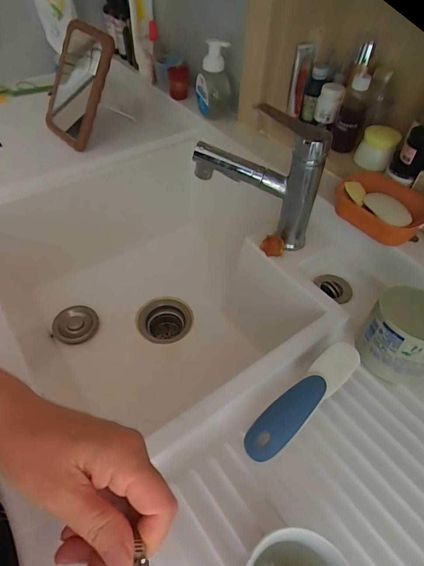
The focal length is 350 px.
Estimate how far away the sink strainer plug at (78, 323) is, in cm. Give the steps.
Edge pixels: (51, 325), (99, 325)
True size across the line of sight ≈ 9.3 cm
Size in the image = 99 - 51 = 48 px
Distance from the camera = focal length × true size / size in the image = 350 × 9.3 / 48 = 67.8 cm
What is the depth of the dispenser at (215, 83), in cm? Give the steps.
Edge pixels: (213, 38), (213, 118)
True size across the line of sight ≈ 16.0 cm
Size in the image = 118 - 38 = 80 px
Distance from the camera = focal length × true size / size in the image = 350 × 16.0 / 80 = 70.0 cm
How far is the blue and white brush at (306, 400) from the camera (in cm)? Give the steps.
Edge pixels: (351, 345), (248, 456)
True size across the line of sight ≈ 16.8 cm
Size in the image = √((351 - 248)² + (456 - 345)²) = 151 px
Distance from the camera = focal length × true size / size in the image = 350 × 16.8 / 151 = 38.9 cm
